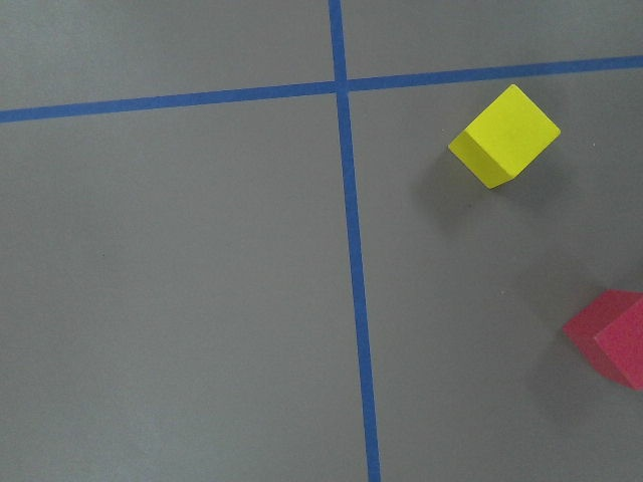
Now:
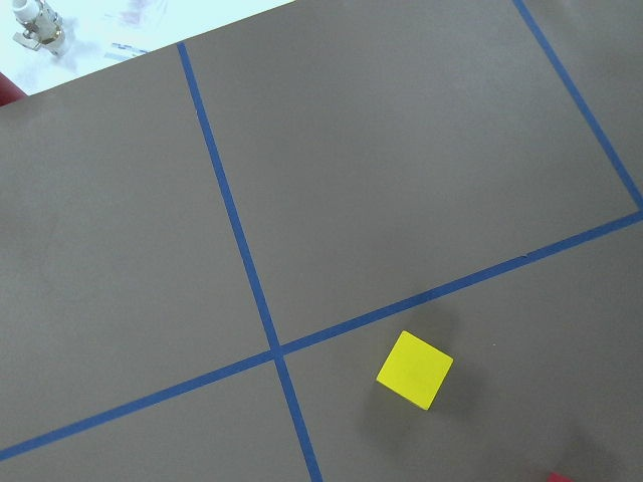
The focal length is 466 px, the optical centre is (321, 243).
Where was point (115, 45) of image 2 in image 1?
out of view
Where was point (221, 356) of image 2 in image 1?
[275, 73]
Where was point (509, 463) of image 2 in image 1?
[565, 268]
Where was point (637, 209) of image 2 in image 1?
out of view
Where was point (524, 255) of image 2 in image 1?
out of view
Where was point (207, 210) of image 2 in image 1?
out of view
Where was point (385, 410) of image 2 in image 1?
[448, 180]
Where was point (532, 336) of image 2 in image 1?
[639, 147]
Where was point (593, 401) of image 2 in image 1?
out of view
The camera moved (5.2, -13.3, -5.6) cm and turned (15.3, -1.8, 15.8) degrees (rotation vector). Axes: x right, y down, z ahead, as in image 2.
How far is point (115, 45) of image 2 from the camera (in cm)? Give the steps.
In image 1: out of view, so can't triangulate
Estimated depth ≈ 65.1 cm
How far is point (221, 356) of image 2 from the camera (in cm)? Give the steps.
In image 1: (275, 73)
Lens distortion: small
Corrected for the turn = (275, 73) rotated by (-15.3, 1.8, -15.8) degrees = (266, 219)
Parallax in y = 219 − 356 = -137 px
Pixels from centre = 219 − 243 = -24 px
Depth = (focal length × move down − pixels from centre × move ahead) ÷ parallax = (466 × (-13.3) − (-24) × (-5.6)) ÷ (-137) = (-6197.8 − 134.4) ÷ (-137) = -6332.2 ÷ (-137) = 46.2 cm
